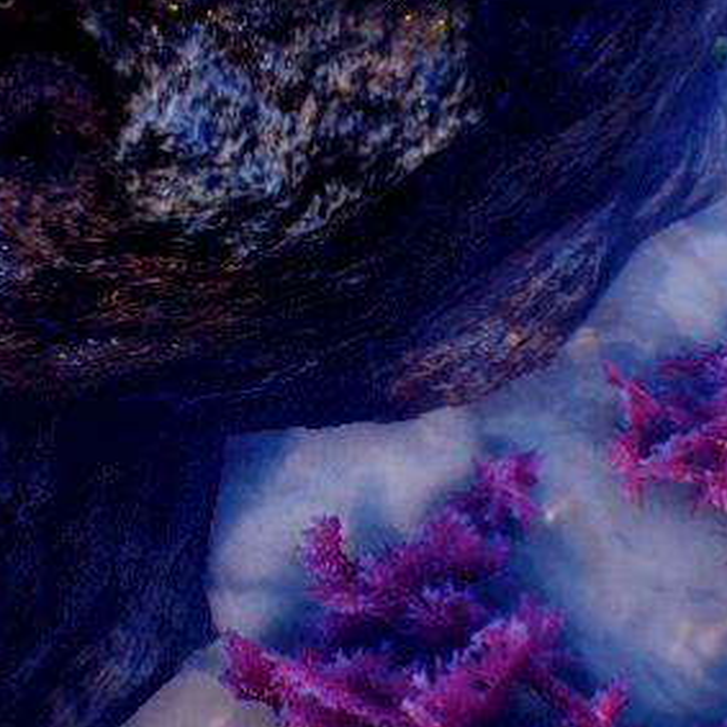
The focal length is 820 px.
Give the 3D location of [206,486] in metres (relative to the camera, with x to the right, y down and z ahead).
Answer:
(-0.79, 0.59, 3.99)

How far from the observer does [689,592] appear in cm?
365

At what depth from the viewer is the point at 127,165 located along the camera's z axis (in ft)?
5.39

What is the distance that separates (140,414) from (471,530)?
1.36 m

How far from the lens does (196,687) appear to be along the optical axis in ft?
11.7

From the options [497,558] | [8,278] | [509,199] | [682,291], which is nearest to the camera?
[8,278]

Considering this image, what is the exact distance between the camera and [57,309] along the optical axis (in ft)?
6.64

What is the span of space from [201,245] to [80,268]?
0.36 metres

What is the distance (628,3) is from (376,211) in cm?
102

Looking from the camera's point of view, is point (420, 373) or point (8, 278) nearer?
point (8, 278)

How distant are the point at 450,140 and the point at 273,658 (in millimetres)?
2048

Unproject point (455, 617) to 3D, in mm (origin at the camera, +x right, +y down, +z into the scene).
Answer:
(305, 906, 3109)

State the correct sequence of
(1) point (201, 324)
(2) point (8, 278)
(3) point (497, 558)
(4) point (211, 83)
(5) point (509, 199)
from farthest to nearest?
(3) point (497, 558), (5) point (509, 199), (1) point (201, 324), (2) point (8, 278), (4) point (211, 83)

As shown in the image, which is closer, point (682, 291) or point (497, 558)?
point (497, 558)

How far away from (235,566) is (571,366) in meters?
1.92

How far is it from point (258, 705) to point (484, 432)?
1597mm

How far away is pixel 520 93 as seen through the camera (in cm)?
201

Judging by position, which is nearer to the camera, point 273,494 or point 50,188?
point 50,188

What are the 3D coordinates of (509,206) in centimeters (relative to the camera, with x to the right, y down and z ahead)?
(47, -53, 283)

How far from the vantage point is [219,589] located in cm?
381

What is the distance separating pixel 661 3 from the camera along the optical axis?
260cm

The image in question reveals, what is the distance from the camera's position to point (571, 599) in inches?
140

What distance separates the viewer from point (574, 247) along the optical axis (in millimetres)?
4228
